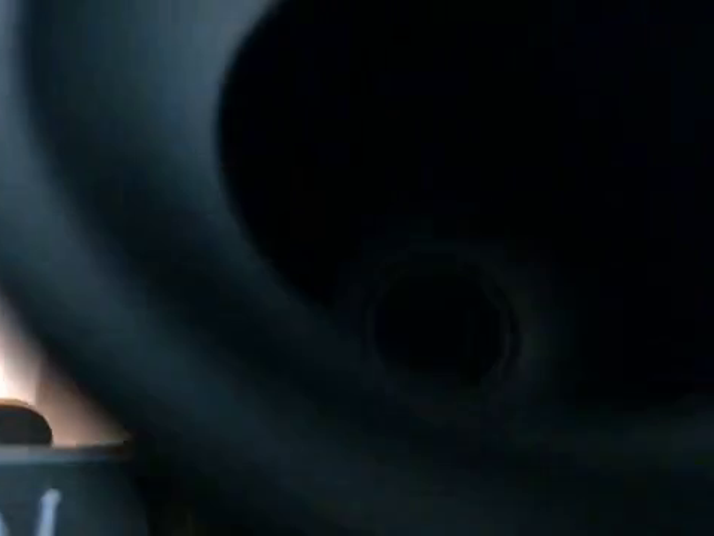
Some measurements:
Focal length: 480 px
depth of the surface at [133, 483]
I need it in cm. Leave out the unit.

3.5

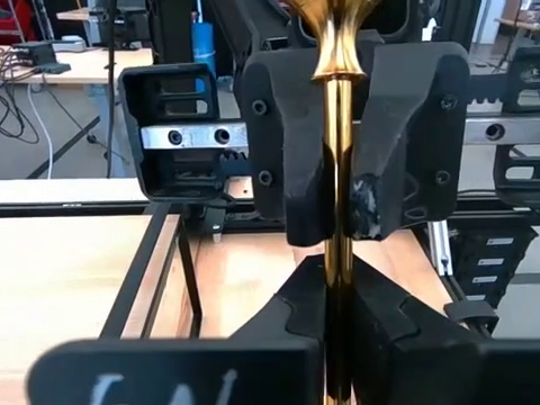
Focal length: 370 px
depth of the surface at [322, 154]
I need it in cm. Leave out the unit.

8.6

